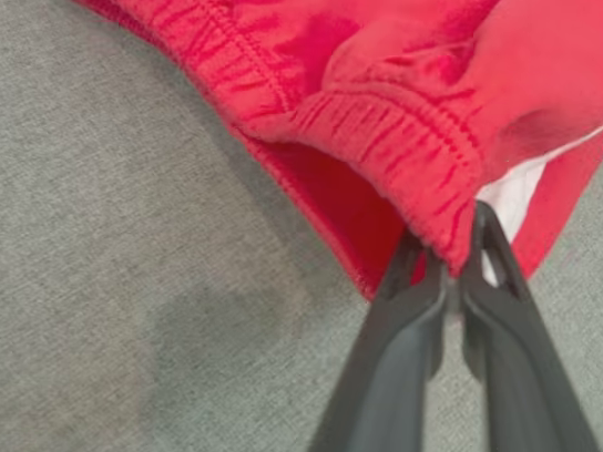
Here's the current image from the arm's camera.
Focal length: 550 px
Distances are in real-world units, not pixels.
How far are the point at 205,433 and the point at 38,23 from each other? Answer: That's roughly 14.8 centimeters.
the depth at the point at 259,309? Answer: Close to 20.1 centimeters.
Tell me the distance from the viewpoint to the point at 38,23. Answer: I'd estimate 20.2 centimeters.
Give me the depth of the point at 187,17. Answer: I'd estimate 17.3 centimeters.
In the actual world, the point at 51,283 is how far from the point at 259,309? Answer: It's about 6.3 centimeters.
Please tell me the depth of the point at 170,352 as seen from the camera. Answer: Approximately 19.3 centimeters.
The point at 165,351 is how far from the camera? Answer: It's 19.3 centimeters away.
